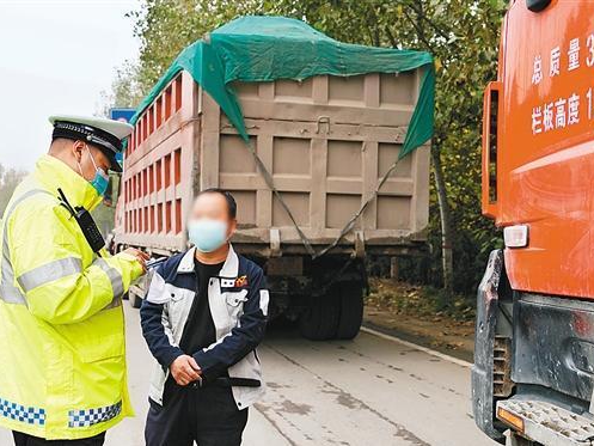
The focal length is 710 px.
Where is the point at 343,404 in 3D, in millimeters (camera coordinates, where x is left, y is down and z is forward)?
(-349, 1361, 5322)

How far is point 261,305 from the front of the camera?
2726 millimetres

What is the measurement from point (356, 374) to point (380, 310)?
5853mm

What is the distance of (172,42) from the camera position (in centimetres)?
1951

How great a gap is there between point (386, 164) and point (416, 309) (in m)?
5.51

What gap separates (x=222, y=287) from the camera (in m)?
2.67

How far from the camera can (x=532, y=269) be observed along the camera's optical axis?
2.75 m

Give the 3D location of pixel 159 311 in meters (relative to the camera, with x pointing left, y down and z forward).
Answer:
(0.52, 0.34, 2.72)

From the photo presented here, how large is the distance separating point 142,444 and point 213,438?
2011mm

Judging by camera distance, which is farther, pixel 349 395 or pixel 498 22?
pixel 498 22

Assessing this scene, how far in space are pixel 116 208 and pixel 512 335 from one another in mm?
11476

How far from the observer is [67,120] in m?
2.48

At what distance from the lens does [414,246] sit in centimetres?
714

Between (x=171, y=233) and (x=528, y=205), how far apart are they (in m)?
5.30

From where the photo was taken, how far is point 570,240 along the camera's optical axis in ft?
8.22

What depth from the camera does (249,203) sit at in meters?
6.60

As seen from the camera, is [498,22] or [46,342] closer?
[46,342]

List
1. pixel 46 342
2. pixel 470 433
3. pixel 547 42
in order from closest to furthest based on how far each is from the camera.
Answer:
pixel 46 342, pixel 547 42, pixel 470 433

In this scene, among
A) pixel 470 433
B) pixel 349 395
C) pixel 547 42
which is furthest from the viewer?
pixel 349 395

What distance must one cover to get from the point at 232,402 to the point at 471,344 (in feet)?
20.5

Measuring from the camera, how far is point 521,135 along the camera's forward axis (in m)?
2.88

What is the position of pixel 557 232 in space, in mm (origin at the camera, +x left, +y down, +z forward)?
(-952, 35, 2590)
